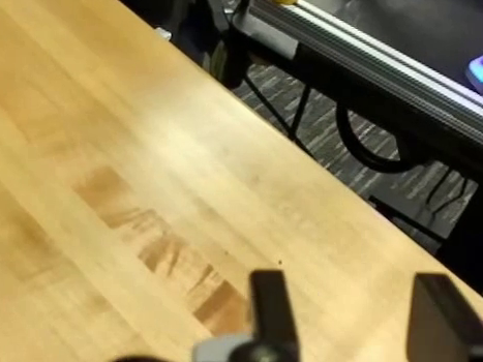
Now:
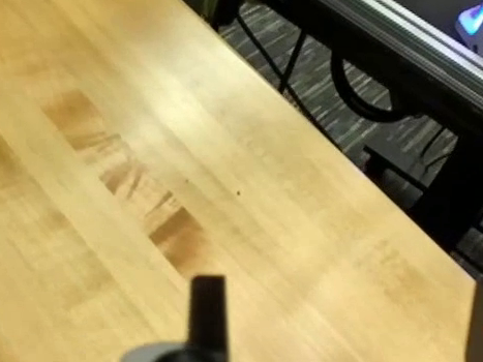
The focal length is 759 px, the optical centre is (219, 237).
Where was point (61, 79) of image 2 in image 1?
[89, 156]
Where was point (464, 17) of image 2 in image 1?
[475, 65]
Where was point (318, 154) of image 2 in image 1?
[354, 216]
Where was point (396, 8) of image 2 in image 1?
[406, 60]
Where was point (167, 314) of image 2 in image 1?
out of view
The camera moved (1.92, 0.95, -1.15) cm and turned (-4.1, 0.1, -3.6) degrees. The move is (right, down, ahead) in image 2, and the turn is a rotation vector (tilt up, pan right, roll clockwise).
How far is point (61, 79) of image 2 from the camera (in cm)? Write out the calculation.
Same point in image 1: (89, 156)
Lens distortion: small
Corrected for the turn = (89, 156) rotated by (4.1, -0.1, 3.6) degrees = (93, 92)
Disparity in x = 93 - 61 = 32 px
Pixels from centre = 93 - 219 = -126 px
Depth = (focal length * move right - pixels from centre * move ahead) / disparity = (759 * 1.92 - (-126) * (-1.15)) / 32 = (1457.28 - 144.9) / 32 = 1312.38 / 32 = 41.0 cm
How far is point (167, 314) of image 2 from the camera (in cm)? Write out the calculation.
Same point in image 1: out of view, so can't triangulate
Depth: about 32.8 cm
